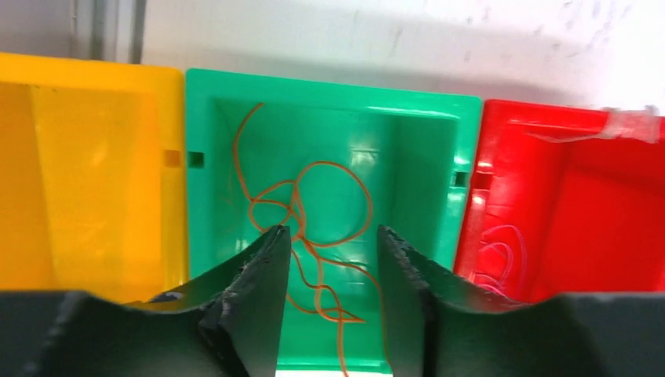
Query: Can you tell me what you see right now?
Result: I see yellow, green and red bins side by side on a pale surface, with a tangled orange cord in the green one, some pinkish strands in the red one, and my dark gripper fingers at the bottom.
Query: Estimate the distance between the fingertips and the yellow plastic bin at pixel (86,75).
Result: 11 centimeters
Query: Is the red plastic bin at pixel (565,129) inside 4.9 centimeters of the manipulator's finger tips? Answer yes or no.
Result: no
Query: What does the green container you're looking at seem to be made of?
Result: It seems to be made of smooth, shiny plastic.
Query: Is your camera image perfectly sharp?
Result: No, it is somewhat soft and blurry, especially around your gripper's fingers.
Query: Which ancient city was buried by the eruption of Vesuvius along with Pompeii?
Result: Herculaneum
